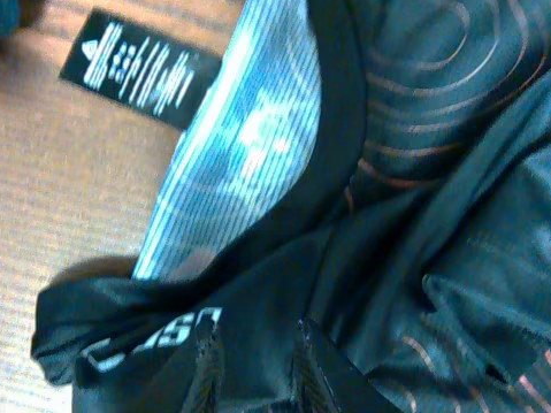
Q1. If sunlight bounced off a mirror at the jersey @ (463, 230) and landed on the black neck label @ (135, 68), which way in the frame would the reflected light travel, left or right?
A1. left

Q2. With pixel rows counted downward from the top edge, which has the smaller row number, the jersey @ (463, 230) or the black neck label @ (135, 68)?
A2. the black neck label

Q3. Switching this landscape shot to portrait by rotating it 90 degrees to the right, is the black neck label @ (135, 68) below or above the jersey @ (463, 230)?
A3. above

